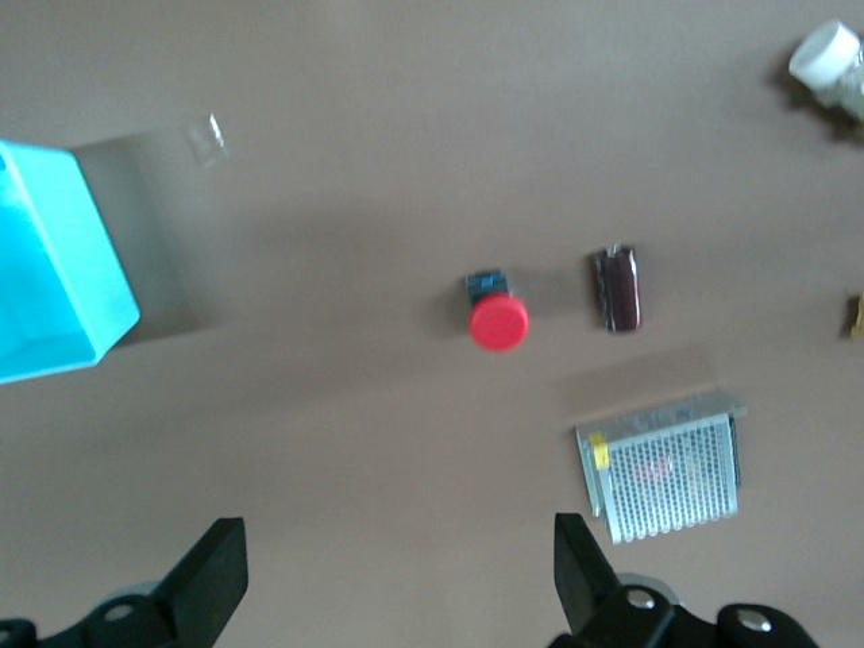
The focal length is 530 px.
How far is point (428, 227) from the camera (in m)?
0.390
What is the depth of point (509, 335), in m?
0.339
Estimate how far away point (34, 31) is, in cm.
34.1
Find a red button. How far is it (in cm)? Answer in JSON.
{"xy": [500, 316], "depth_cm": 33.5}
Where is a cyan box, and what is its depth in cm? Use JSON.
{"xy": [68, 334], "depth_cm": 41.2}
